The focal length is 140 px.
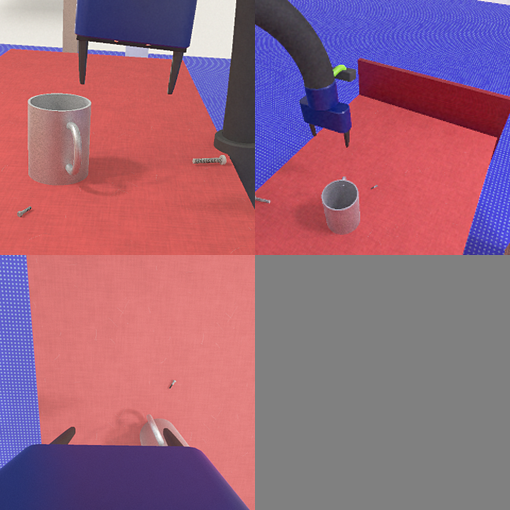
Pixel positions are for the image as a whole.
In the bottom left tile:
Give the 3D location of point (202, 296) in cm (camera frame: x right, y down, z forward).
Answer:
(14.7, -16.9, 27.3)

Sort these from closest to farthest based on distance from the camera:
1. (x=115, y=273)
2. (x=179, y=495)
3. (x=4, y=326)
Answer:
1. (x=179, y=495)
2. (x=115, y=273)
3. (x=4, y=326)

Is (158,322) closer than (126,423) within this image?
Yes

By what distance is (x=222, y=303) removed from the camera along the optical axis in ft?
0.908

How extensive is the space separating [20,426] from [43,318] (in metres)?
0.996

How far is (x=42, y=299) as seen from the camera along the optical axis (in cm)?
26.2

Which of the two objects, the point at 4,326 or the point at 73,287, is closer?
the point at 73,287

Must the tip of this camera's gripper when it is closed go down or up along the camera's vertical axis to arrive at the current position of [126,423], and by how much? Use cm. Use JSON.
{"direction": "down", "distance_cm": 3.9}

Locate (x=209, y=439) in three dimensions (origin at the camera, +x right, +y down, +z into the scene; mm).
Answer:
(193, 134, 328)

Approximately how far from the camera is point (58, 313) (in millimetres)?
268

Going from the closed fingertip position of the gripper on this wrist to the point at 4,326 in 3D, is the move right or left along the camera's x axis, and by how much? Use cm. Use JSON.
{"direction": "left", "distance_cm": 73.9}

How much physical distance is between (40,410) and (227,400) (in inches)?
16.20

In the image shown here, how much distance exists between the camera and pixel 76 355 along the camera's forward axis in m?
0.283

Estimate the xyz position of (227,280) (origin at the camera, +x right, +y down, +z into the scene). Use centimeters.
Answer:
(19.2, -19.8, 27.0)

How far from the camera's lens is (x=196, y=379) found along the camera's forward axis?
302 mm

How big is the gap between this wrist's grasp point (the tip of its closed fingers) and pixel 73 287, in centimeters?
27.1

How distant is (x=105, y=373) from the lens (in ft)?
0.956

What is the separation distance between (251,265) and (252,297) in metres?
0.057

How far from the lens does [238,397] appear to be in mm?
313

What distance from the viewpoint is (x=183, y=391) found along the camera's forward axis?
1.001 feet

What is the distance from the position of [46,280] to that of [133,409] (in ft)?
0.983

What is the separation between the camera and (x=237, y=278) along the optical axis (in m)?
0.270

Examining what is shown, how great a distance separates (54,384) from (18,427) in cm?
94.9

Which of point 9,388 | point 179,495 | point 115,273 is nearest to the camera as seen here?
point 179,495

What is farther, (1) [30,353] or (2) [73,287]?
(1) [30,353]

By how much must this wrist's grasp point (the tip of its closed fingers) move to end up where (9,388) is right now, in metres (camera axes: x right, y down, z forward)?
(-0.764, -0.012, 0.764)

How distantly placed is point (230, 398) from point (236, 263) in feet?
0.881
